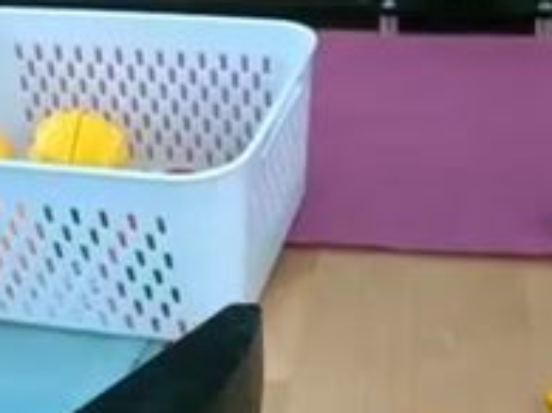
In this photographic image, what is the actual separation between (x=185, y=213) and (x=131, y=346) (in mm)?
73

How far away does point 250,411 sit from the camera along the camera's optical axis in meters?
0.10

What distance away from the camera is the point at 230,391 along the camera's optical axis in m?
0.09

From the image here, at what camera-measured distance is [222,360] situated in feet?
0.29

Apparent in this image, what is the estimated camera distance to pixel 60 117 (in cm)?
43.6

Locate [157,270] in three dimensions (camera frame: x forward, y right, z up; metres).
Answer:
(0.345, -0.043, -0.023)

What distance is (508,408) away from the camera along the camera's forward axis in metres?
0.33

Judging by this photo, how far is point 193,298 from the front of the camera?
1.148 ft

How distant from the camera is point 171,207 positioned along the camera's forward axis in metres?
0.32

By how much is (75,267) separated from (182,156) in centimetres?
13.6

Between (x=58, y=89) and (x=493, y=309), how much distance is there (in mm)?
249

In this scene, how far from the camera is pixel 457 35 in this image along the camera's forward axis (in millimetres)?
622

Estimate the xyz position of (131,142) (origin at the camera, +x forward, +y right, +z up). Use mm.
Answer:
(481, -74, 33)

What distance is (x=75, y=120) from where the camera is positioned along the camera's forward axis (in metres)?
0.43

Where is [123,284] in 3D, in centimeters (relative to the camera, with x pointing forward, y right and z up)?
(35.3, -5.7, -2.9)
